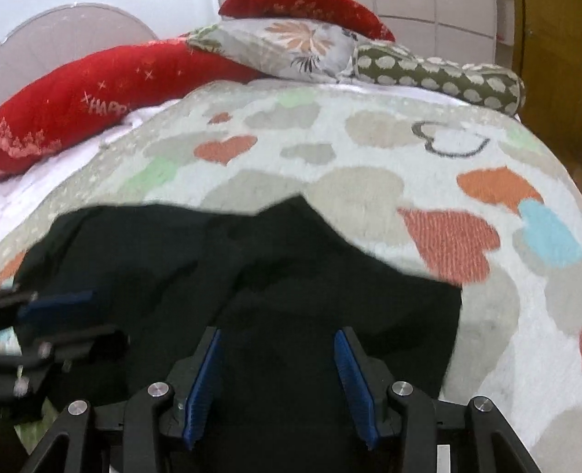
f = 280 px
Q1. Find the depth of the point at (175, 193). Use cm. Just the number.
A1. 29.8

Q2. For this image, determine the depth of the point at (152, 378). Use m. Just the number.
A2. 0.127

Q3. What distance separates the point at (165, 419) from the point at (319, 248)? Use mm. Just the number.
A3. 141

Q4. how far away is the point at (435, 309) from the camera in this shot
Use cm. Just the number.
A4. 14.6

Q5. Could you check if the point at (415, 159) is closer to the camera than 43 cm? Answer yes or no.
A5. yes

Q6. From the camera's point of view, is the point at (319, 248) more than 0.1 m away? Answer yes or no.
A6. yes

